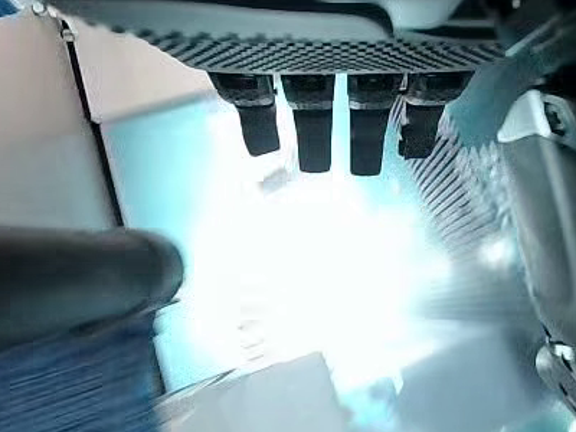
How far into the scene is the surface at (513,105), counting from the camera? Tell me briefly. I'd say 2.4 in.
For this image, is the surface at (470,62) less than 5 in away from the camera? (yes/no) Yes
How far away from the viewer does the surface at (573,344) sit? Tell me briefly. I'd say 2.7 in.
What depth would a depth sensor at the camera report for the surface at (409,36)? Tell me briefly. Roughly 2.5 in from the viewpoint.
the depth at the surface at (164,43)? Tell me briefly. Depth: 2.9 in.
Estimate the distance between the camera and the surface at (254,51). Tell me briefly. The depth is 3.0 in.
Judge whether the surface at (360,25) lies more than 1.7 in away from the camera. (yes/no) Yes
